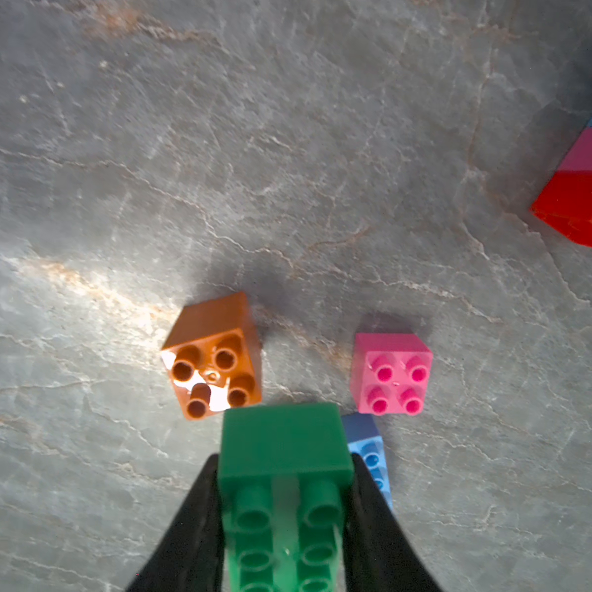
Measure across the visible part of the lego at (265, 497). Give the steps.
Actual size ≈ 3.0 cm
Endpoints: (221, 497), (345, 497)
Size in the image = 345 − 221 = 124 px
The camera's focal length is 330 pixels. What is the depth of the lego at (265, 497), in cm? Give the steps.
Distance from the camera = focal length × actual size ÷ size in the image = 330 × 3.0 ÷ 124 = 8.0 cm
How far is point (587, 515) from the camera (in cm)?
22.1
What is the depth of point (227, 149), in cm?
13.8
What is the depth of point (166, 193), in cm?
14.1
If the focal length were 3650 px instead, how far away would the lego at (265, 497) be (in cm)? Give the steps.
Distance from the camera = focal length × actual size ÷ size in the image = 3650 × 3.0 ÷ 124 = 88.3 cm
